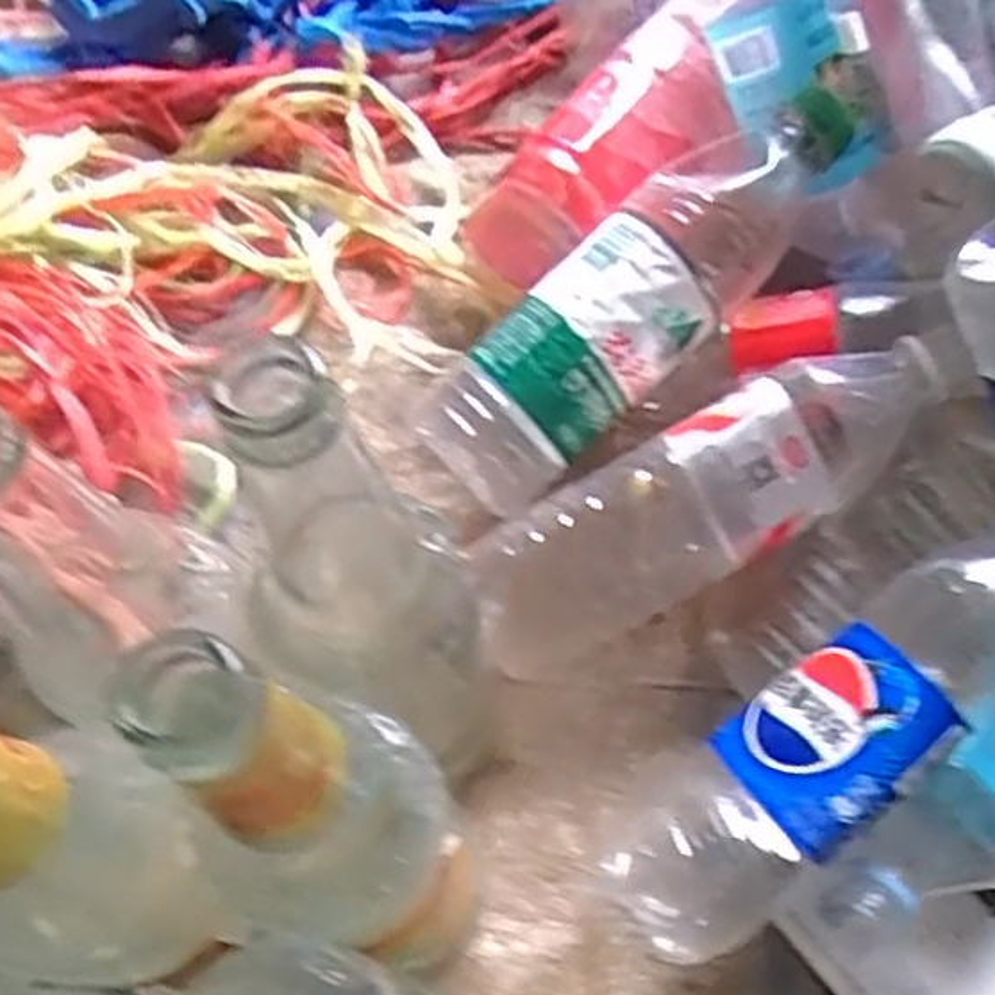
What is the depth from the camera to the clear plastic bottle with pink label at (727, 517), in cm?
45.0
